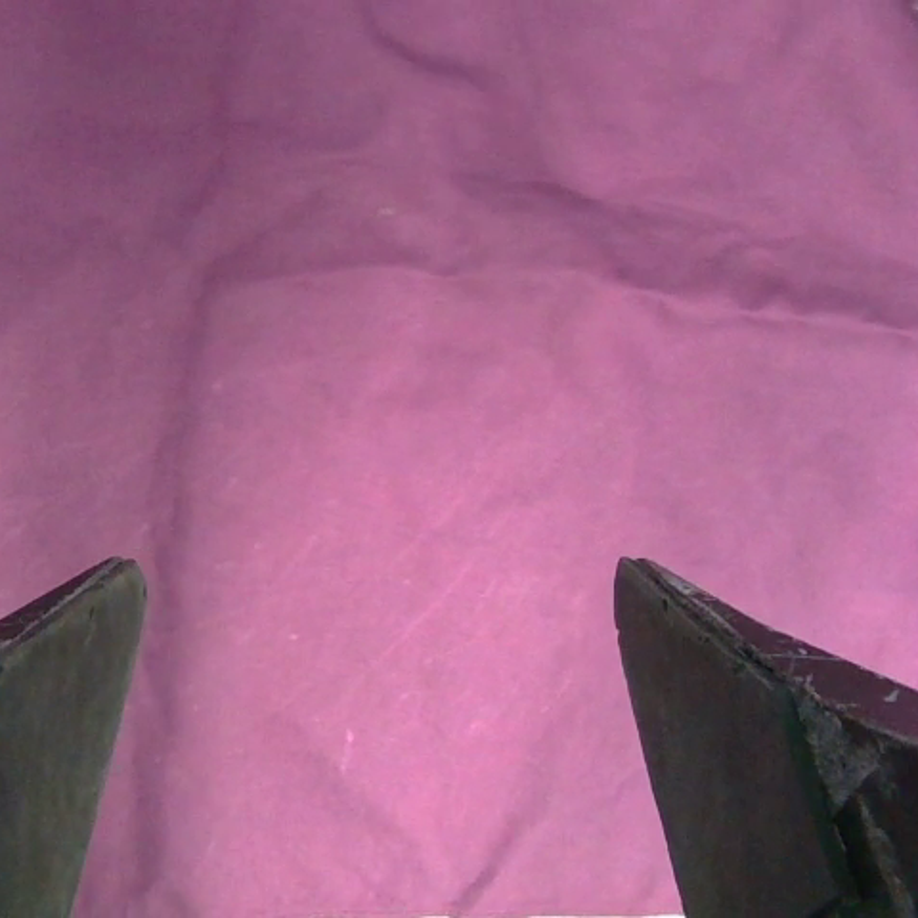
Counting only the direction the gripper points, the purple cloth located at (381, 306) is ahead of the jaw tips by 0.09 m.
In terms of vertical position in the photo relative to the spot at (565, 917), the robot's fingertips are further up.
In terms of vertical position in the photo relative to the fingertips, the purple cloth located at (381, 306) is further up.
